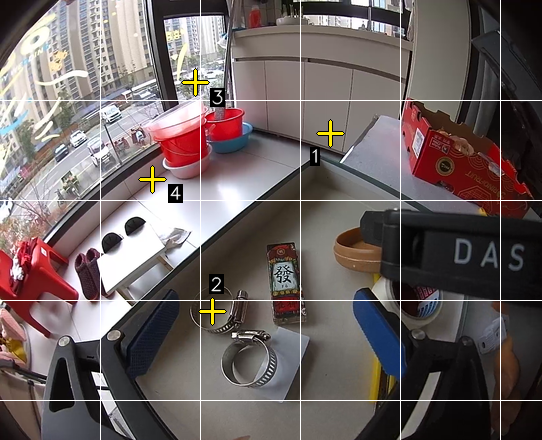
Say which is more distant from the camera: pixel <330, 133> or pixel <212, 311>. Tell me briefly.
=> The more distant is pixel <330, 133>.
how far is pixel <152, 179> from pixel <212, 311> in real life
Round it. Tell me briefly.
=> roughly 136 centimetres
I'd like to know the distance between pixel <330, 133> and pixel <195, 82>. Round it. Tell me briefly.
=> Straight line: 102 centimetres.
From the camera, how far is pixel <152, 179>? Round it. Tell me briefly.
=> Looks like 123 centimetres.
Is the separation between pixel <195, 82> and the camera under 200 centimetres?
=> Yes
